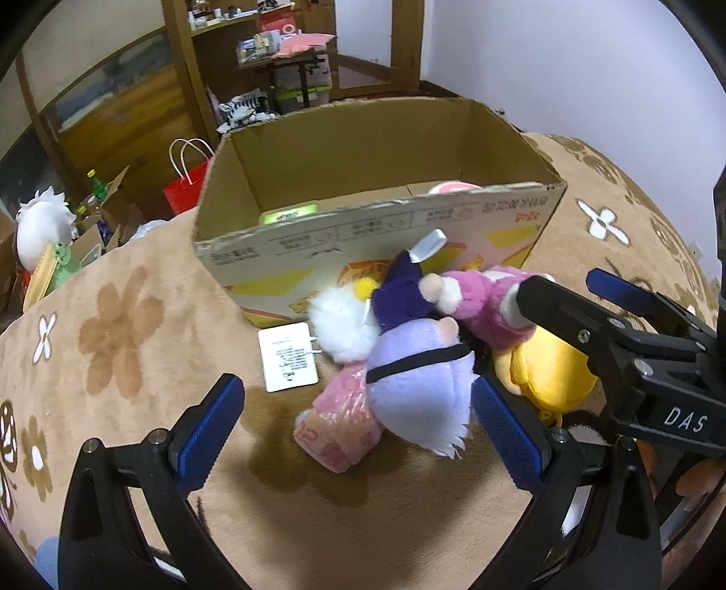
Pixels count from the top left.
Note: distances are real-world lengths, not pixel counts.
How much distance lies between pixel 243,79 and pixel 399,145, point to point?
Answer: Roughly 126.1 cm.
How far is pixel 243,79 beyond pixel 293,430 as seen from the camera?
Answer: I'd say 76.2 cm.
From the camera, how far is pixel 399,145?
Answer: I'd estimate 24.7 cm.
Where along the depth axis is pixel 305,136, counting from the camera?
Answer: 22.0 cm from the camera.
